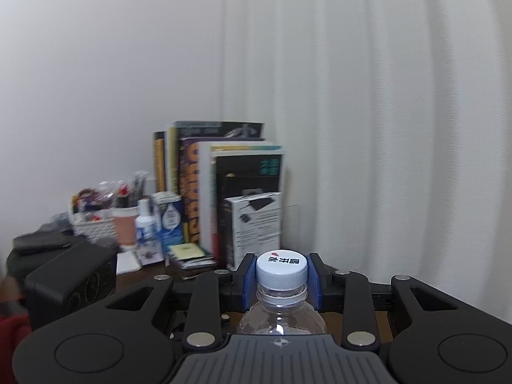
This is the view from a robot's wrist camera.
<question>Could you estimate how far the small box at [251, 218] is from the camera? Answer in a sentence.</question>
<answer>It's about 49.3 cm away.</answer>
<question>I'm about to grab the white cap at [280, 269]. How wide is it? Tell me briefly.</question>
<answer>About 2.2 cm across.</answer>
<question>I want the one farther from the camera, the pen cup at [124, 216] or the white cap at [280, 269]. Answer in a sentence.</question>
<answer>The pen cup is the farther one.</answer>
